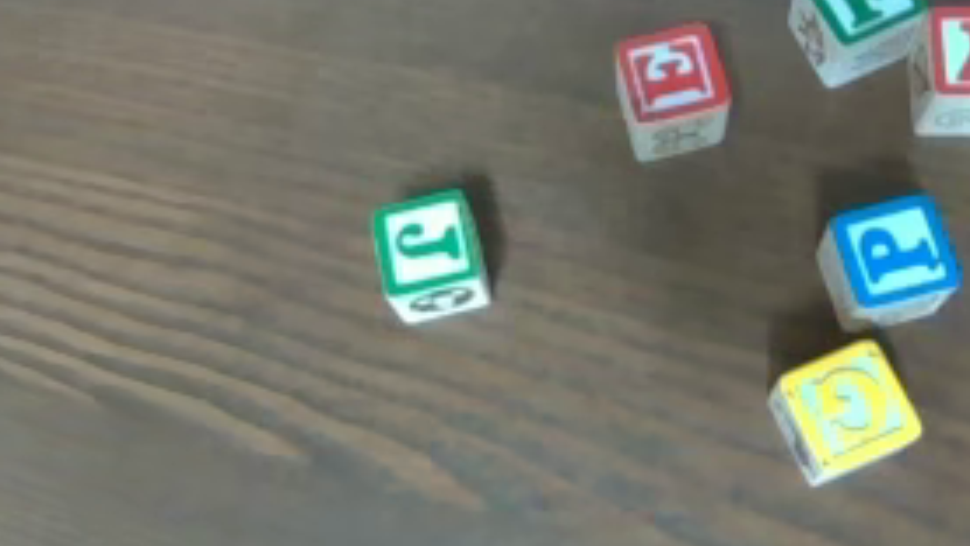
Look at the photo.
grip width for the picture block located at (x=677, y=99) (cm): 3.2
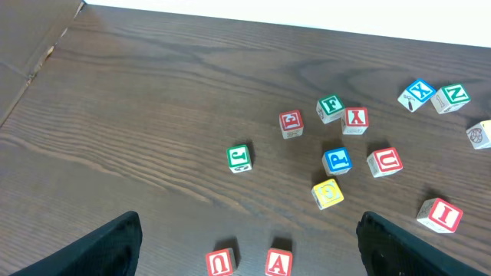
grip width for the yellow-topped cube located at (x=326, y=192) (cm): 3.4
